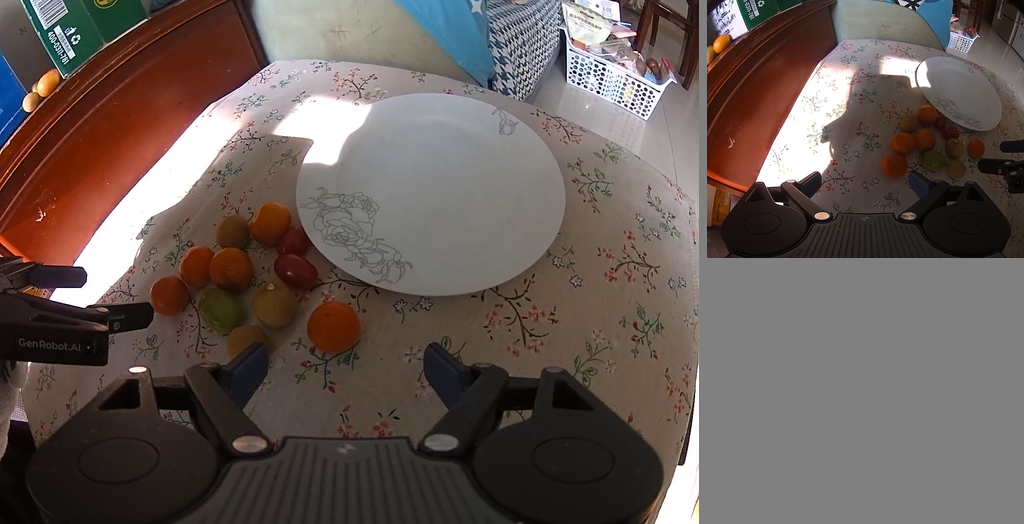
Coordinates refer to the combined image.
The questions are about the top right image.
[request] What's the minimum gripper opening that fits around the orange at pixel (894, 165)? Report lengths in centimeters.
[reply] 3.3 cm.
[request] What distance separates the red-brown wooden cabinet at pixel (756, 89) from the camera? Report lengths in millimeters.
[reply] 173 mm.
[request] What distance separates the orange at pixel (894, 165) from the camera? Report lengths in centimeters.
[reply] 17.4 cm.
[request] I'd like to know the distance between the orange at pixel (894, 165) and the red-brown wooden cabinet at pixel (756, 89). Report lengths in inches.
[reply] 9.0 in.
